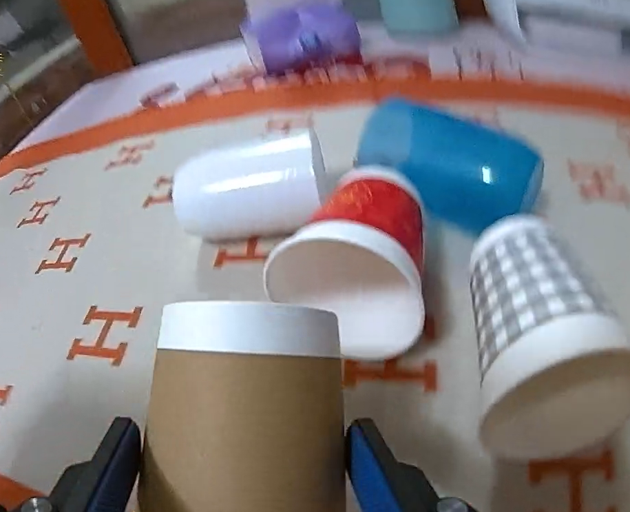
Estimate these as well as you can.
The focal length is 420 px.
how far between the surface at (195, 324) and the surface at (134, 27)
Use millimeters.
818 mm

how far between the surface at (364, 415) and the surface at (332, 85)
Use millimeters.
371 mm

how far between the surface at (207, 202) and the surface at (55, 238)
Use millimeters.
189 mm

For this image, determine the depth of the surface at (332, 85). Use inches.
17.4 in

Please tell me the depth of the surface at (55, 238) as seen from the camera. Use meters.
0.330 m

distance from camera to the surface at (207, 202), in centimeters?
24.6 cm

